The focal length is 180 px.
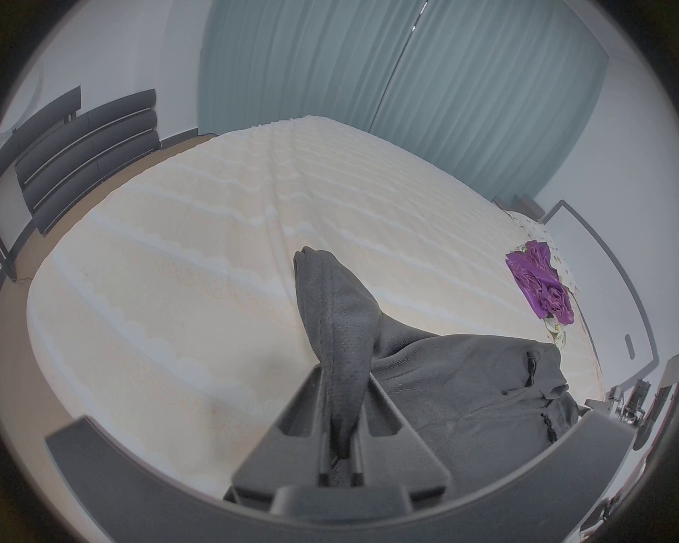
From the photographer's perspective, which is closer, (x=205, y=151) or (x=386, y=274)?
(x=386, y=274)

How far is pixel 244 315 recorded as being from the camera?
13.8 centimetres

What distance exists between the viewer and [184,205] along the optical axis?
0.18 m

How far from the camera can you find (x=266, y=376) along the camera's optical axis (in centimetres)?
11.5

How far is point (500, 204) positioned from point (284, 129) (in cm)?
186.4

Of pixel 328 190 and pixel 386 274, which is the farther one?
pixel 328 190

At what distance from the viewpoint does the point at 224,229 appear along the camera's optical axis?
0.18m

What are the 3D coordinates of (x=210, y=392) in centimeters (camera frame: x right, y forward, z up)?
(-8.7, 9.6, -8.3)

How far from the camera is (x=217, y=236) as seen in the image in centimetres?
17.1

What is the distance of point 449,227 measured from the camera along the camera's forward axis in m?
0.40

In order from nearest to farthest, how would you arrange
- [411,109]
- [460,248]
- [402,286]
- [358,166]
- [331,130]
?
[402,286]
[460,248]
[358,166]
[331,130]
[411,109]

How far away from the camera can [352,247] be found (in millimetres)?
234

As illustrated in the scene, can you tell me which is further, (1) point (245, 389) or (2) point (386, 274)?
(2) point (386, 274)

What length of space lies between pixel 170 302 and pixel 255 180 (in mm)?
216

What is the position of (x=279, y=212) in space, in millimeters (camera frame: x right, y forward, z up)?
(-76, 227, 76)

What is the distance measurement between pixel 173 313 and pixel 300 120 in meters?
0.92

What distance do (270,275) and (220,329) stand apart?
6.5 cm

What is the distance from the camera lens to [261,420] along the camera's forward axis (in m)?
0.10

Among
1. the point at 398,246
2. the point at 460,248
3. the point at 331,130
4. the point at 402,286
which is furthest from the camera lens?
the point at 331,130

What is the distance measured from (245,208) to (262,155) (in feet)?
0.64

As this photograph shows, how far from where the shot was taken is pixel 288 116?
1.17m

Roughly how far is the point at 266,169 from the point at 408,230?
0.28 metres

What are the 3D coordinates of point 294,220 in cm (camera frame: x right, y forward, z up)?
(-5.7, 22.8, 6.5)
